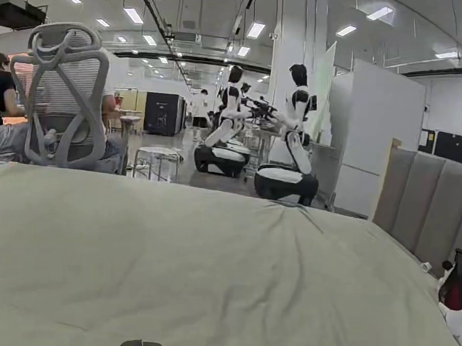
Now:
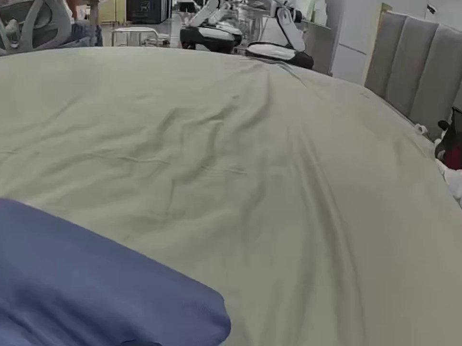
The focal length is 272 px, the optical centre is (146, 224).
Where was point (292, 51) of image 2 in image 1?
[299, 174]
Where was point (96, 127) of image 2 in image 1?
[163, 309]
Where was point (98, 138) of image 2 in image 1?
[168, 324]
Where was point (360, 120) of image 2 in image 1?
[375, 274]
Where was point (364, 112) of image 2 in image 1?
[377, 261]
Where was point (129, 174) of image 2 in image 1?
out of view
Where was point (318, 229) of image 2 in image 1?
out of view
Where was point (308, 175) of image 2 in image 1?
out of view
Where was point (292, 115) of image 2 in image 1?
[322, 286]
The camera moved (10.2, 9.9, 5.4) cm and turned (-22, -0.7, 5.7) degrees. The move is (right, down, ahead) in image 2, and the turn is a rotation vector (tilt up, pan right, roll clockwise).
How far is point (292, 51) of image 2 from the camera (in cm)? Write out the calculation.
Match in image 1: (299, 174)
Lens distortion: too large to triangulate
Estimated depth ≈ 210.1 cm
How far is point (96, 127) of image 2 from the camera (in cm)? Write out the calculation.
Match in image 1: (163, 309)
Lens distortion: too large to triangulate
Estimated depth ≈ 35.1 cm
